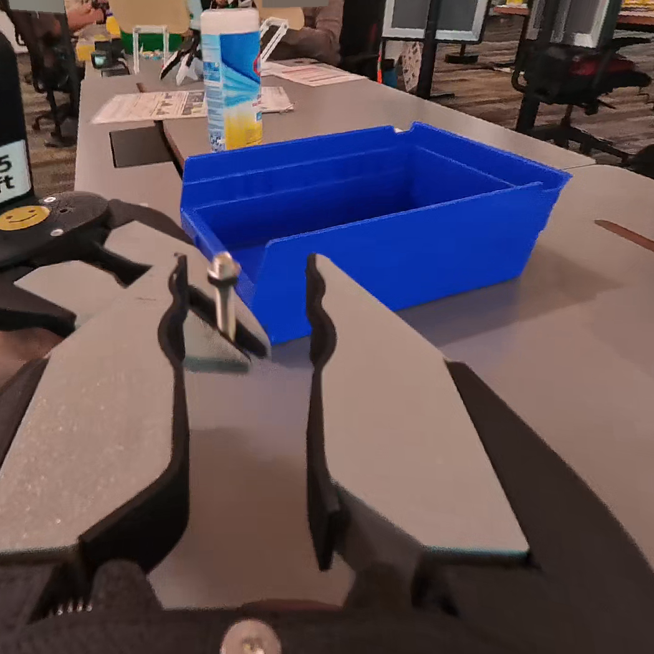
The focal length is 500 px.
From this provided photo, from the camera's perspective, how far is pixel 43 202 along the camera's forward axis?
23.1cm

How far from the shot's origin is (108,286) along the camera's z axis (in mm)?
179

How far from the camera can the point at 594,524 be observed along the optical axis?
0.242ft

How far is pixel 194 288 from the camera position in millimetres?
181

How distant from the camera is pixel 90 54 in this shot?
2053mm

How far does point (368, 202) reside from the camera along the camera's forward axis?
609 mm

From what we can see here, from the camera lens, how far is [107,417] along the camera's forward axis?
3.03 inches

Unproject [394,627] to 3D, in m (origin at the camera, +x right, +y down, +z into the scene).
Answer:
(0.006, 0.030, 0.055)

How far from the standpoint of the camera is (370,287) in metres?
0.42

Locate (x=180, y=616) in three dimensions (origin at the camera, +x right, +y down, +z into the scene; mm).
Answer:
(-16, 30, 52)

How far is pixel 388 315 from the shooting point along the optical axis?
11.0cm
